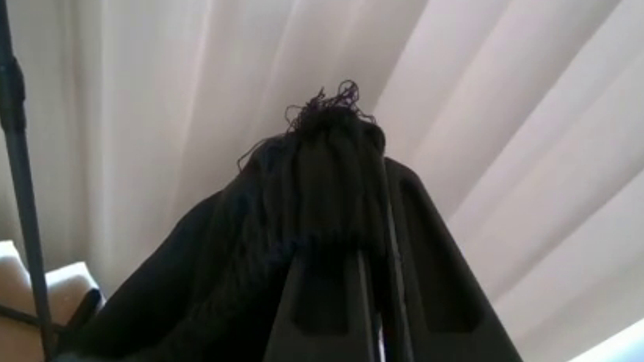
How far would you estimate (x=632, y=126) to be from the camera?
2.161ft

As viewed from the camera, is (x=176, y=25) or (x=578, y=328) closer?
(x=176, y=25)

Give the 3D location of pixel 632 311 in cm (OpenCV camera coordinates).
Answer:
(55.4, 23.3, 88.7)

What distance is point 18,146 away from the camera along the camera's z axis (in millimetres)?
620

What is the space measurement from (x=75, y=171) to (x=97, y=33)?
408 millimetres

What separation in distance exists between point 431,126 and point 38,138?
0.711 meters

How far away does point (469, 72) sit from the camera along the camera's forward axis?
0.659m

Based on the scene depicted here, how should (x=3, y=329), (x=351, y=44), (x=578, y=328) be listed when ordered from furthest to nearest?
(x=3, y=329)
(x=578, y=328)
(x=351, y=44)

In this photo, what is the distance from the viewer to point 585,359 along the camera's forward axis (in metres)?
1.005

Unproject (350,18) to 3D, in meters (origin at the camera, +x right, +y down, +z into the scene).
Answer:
(0.036, -0.207, 0.650)

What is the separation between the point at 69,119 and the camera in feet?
3.070

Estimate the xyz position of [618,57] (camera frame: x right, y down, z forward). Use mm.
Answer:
(353, -147, 601)

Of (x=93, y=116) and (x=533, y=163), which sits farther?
(x=93, y=116)

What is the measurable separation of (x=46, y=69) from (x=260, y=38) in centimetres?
40.3

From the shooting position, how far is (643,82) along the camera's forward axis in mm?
615

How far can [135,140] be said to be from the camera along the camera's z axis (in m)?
0.890

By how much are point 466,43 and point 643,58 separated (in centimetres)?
20.7

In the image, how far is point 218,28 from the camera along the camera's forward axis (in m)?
0.740

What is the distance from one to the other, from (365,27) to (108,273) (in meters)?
0.862

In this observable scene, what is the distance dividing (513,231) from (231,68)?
0.521m

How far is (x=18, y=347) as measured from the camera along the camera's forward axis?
110.9 cm

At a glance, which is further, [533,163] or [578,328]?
[578,328]

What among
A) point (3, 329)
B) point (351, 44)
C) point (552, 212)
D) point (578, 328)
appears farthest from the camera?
point (3, 329)
